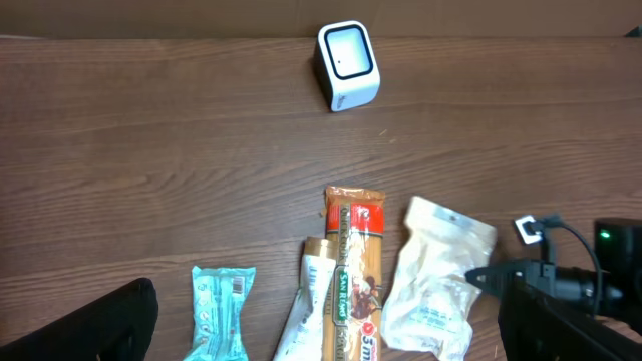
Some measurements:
tcp to the packet at [222, 285] along the approach axis, how far
Answer: 25.7 cm
If the gripper were to line up with the packet at [222, 285], would it shift left or right?
Answer: left
